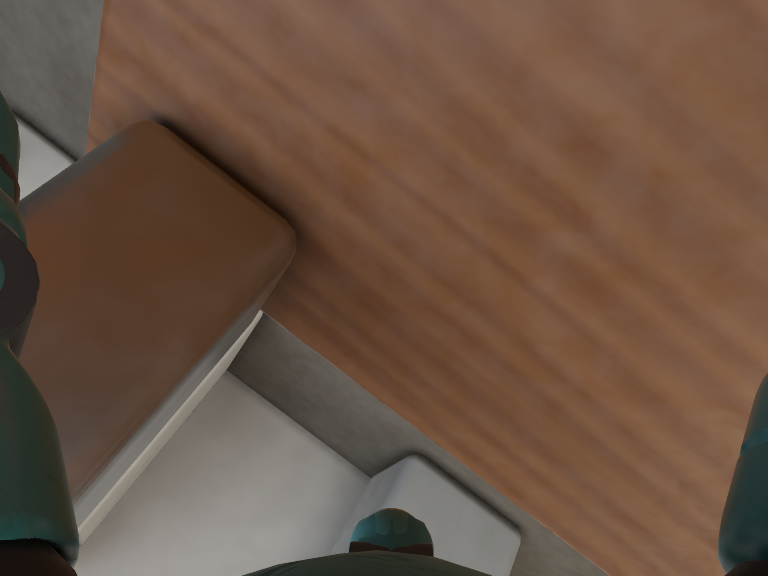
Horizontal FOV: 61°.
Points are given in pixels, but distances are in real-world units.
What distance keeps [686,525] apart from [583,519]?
0.117m

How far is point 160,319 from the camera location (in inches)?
20.23

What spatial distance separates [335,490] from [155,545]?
713mm

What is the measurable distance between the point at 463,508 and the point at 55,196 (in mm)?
2096

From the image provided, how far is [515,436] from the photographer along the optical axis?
70.4cm

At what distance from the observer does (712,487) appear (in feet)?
2.016

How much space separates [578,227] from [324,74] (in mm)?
228

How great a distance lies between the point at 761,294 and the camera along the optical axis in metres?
0.458

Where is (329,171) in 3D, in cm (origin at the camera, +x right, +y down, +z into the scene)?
(-4.8, -10.2, 57.0)

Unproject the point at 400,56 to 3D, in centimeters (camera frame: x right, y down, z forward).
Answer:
(1.2, -16.5, 46.4)

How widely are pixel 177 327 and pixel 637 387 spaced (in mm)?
396

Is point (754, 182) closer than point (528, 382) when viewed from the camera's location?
Yes

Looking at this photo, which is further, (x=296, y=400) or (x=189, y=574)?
(x=296, y=400)

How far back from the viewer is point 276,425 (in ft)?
8.743

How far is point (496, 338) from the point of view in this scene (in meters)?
0.614

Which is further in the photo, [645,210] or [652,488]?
[652,488]

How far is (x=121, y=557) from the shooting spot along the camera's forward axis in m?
2.204

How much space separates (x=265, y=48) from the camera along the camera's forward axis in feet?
1.684

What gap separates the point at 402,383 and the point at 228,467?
1.960 metres

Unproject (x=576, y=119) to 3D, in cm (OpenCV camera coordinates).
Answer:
(12.9, -11.3, 43.5)

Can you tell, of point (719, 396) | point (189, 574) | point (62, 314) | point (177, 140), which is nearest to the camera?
point (62, 314)

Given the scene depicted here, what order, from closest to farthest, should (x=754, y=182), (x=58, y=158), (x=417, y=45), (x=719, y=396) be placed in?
(x=754, y=182) → (x=417, y=45) → (x=719, y=396) → (x=58, y=158)

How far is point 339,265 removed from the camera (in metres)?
0.649
